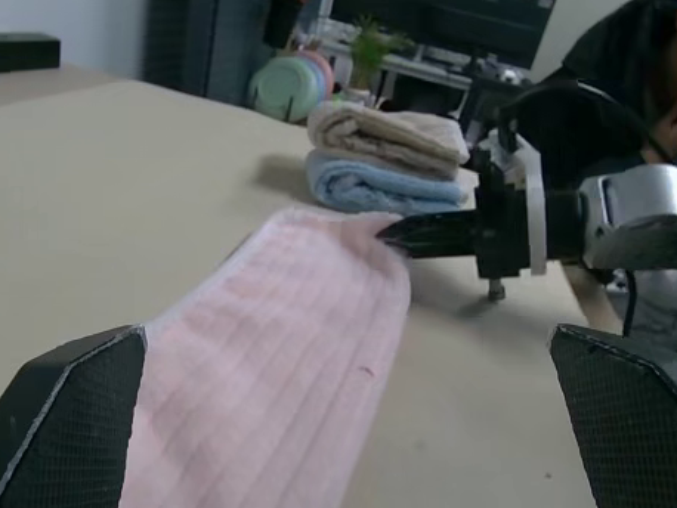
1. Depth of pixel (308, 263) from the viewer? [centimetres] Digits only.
41.1
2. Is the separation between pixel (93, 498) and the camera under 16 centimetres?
Yes.
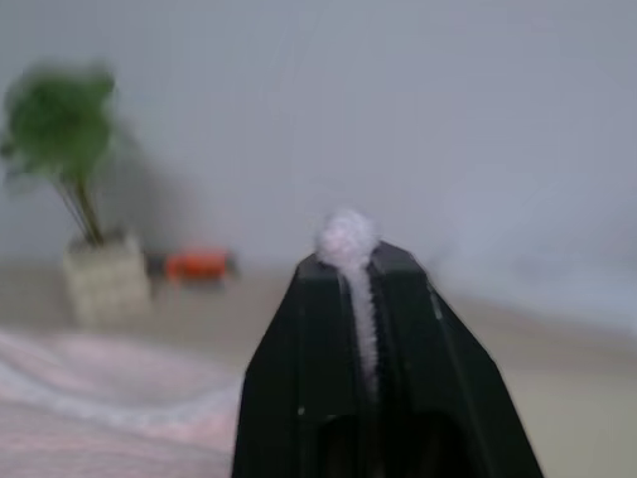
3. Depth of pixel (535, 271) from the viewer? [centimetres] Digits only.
56.1
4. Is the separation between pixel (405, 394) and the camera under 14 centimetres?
Yes.
